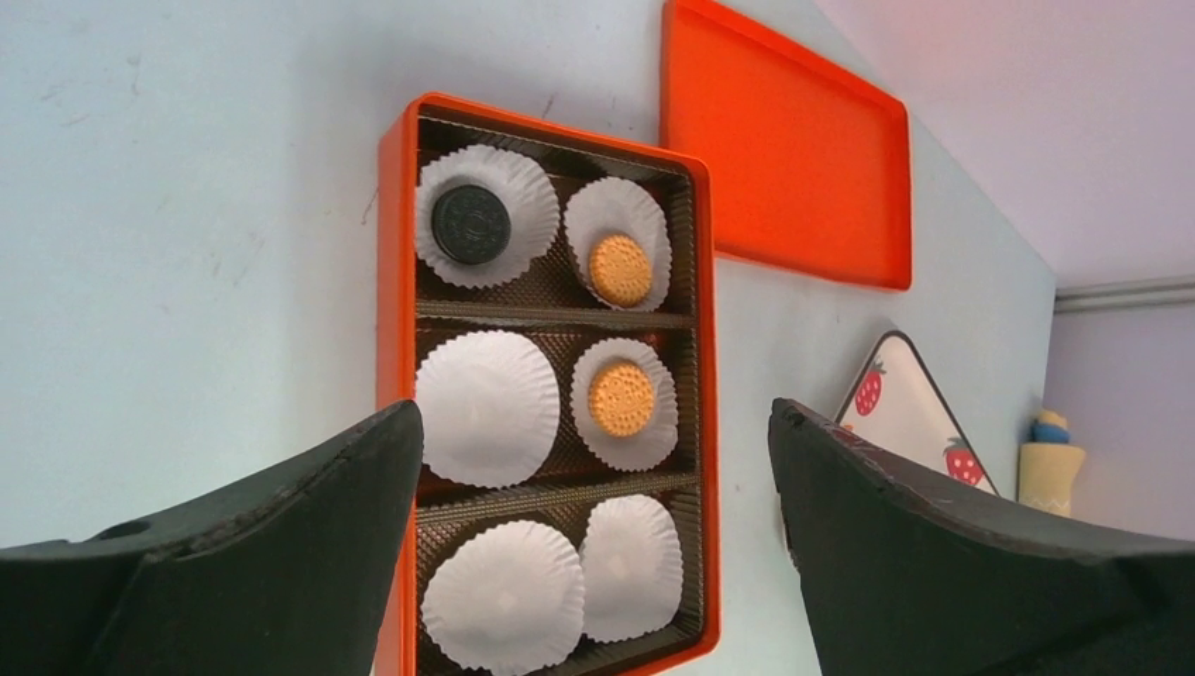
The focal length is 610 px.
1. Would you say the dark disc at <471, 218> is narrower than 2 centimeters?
nope
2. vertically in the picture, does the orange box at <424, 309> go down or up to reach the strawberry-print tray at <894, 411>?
down
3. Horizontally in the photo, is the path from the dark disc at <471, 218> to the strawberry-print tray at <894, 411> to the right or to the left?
right
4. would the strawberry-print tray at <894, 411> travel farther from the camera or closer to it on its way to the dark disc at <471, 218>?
closer
